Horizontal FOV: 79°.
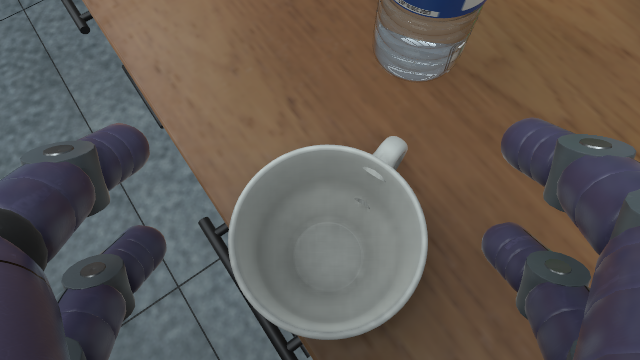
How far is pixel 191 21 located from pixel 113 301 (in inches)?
9.35

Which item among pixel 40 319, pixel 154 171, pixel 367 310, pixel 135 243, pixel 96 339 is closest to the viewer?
pixel 40 319

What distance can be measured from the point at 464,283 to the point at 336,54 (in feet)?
0.583

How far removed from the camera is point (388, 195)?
0.195 m

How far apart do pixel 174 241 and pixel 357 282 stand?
96.4 cm

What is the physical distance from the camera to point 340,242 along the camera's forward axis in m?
0.225

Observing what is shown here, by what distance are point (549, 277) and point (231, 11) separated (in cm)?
27.8

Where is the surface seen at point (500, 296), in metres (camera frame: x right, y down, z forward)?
(0.102, 0.066, 0.218)

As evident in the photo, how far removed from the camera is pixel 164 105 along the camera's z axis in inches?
10.63

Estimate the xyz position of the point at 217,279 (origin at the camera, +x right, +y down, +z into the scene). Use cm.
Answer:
(-27.4, 26.6, 103.1)

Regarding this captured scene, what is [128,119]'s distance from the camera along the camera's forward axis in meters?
1.220

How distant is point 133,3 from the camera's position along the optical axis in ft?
1.003

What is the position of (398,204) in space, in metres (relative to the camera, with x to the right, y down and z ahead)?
(0.039, 0.012, 0.190)

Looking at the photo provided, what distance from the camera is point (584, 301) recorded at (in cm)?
11.6

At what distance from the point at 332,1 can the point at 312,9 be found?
17 millimetres

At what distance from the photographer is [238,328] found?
0.985 metres

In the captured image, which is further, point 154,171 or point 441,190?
point 154,171

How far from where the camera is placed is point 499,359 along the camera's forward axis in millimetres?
206

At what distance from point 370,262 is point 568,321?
0.114 m

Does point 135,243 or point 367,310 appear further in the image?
point 367,310

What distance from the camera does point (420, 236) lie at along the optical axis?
0.170m

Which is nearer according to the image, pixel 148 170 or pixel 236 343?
pixel 236 343

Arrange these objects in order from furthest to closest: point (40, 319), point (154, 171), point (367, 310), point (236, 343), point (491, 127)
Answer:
1. point (154, 171)
2. point (236, 343)
3. point (491, 127)
4. point (367, 310)
5. point (40, 319)
